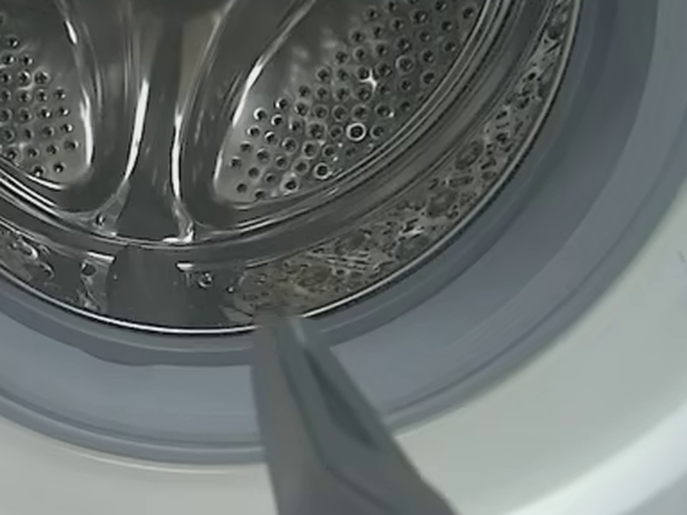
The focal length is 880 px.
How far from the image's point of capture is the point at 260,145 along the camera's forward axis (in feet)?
2.230

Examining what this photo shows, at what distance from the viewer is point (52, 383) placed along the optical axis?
1.206 feet

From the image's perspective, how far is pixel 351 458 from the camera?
0.085 metres

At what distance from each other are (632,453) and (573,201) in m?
0.120

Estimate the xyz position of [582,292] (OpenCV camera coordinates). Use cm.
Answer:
(8.7, 1.3, 37.2)

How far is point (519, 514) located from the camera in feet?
1.394

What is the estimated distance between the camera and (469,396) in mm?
397

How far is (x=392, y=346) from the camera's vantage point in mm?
397

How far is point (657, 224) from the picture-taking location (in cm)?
36.4

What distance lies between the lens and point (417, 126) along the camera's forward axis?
70.0cm

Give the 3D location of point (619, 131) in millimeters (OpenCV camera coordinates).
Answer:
(93, -44, 343)

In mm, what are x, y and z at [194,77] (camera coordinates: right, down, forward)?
(-109, -133, 650)

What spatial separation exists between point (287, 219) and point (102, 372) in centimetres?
33.4

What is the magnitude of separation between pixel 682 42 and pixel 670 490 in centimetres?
18.7

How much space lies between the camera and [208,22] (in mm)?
630
